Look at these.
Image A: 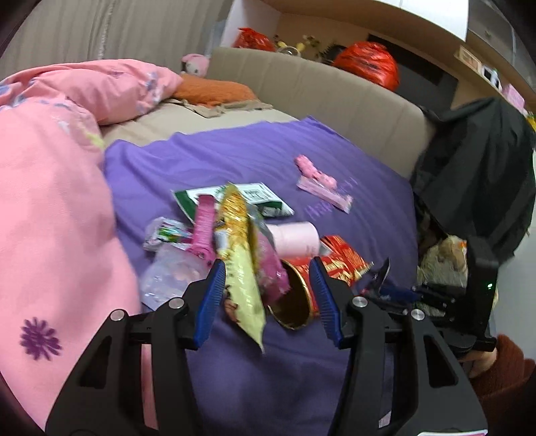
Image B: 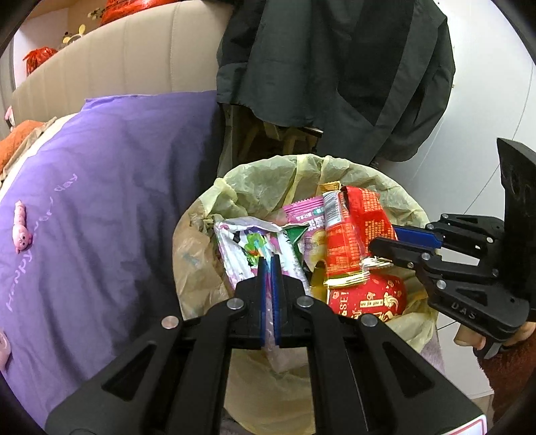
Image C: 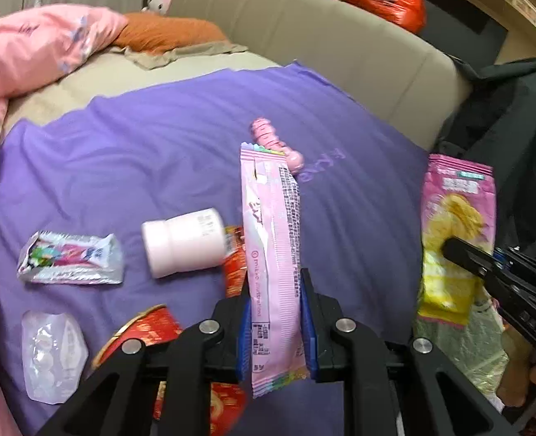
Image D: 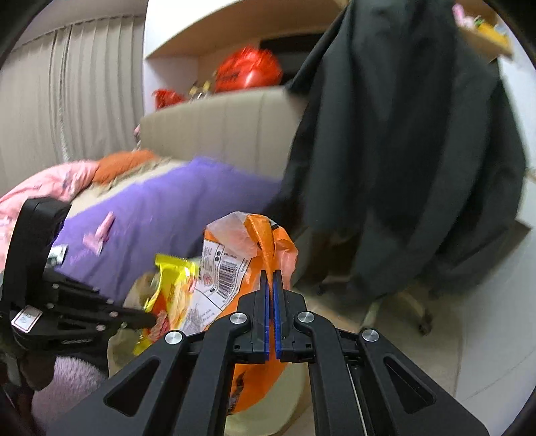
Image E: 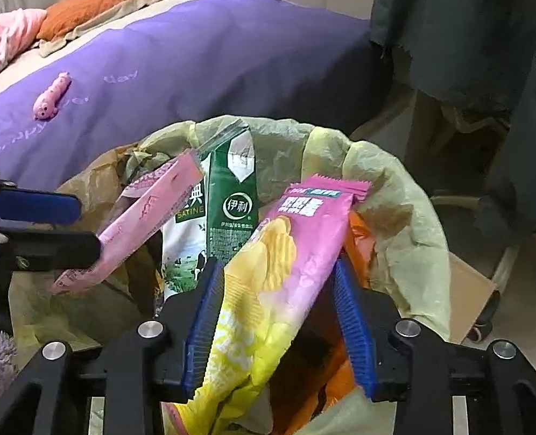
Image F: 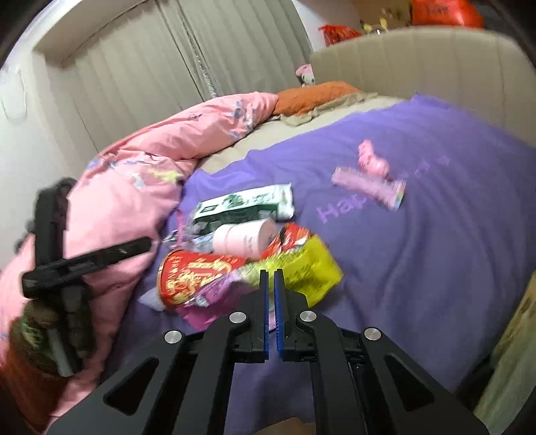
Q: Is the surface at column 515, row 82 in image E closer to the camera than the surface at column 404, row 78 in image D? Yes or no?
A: No
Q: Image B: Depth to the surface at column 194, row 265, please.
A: Approx. 4.6 inches
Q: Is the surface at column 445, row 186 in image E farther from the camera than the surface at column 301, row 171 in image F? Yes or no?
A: Yes
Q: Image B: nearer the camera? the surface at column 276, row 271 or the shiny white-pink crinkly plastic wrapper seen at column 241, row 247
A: The surface at column 276, row 271
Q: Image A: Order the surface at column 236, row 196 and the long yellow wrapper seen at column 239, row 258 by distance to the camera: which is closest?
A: The long yellow wrapper seen at column 239, row 258
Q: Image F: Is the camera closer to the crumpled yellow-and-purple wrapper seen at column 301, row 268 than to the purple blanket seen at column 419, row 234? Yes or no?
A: Yes
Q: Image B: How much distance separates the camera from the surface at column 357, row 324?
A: Approx. 2.6 inches
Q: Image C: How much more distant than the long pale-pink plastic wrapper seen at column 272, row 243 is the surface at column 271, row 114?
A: Approx. 14.9 inches
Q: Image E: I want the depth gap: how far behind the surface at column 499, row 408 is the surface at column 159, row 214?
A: Approx. 4.7 inches
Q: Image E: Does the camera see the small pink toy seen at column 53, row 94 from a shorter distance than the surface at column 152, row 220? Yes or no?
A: No
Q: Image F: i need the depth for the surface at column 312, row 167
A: Approx. 14.7 inches
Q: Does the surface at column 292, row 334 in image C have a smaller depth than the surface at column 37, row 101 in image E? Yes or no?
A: Yes
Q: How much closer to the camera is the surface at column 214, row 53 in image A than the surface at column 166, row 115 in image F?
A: 21.1 inches
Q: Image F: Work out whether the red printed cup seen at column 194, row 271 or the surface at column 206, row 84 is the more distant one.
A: The surface at column 206, row 84
